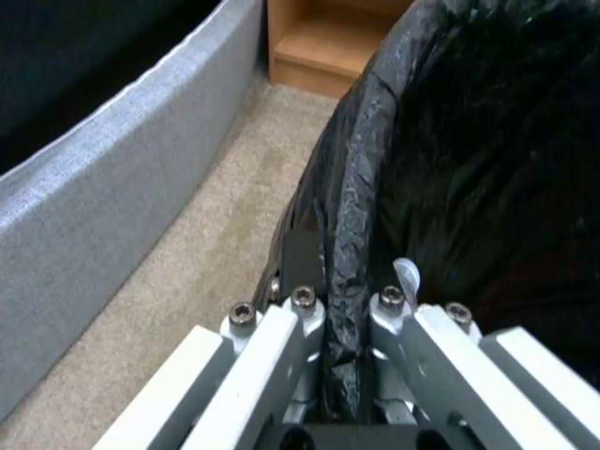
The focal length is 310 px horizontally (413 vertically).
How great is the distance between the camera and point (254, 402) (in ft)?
0.210

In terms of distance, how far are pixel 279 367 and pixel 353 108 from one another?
0.257 feet

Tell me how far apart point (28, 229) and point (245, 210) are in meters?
0.297

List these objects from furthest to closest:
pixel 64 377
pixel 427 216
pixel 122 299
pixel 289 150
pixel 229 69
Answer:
pixel 289 150, pixel 229 69, pixel 122 299, pixel 64 377, pixel 427 216

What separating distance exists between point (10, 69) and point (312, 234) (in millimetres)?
344

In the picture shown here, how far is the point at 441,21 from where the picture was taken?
128 mm

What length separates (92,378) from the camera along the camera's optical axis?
38.0 centimetres

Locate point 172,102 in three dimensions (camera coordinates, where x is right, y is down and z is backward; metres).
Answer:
(-0.179, -0.128, -0.423)

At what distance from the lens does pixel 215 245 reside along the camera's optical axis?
49.7cm

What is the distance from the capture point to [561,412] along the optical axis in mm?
63

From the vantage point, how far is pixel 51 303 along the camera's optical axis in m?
0.349

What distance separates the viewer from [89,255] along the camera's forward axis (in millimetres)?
374

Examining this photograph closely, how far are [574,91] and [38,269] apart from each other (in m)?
0.463

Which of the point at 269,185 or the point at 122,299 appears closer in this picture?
the point at 122,299

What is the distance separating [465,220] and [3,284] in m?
0.421

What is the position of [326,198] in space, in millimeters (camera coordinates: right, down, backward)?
(10, -8, -119)

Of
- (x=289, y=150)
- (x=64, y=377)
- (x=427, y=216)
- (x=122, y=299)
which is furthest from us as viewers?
(x=289, y=150)

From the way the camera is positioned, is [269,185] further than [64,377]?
Yes

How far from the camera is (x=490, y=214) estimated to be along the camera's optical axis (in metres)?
0.208

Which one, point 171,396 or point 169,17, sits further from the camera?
point 169,17

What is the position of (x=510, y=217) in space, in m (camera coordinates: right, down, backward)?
(0.141, -0.004, -0.203)

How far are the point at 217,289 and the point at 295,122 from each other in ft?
1.148

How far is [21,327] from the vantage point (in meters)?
0.327
